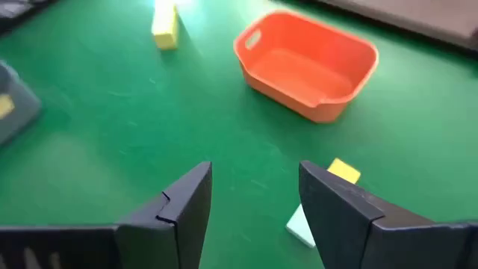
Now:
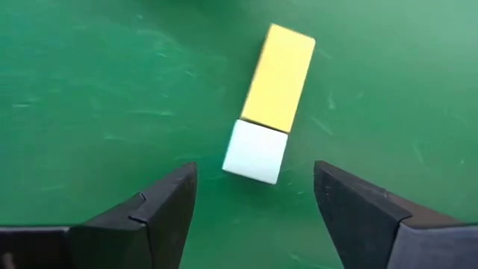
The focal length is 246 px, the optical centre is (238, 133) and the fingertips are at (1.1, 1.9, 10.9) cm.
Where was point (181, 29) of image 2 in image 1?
[287, 147]
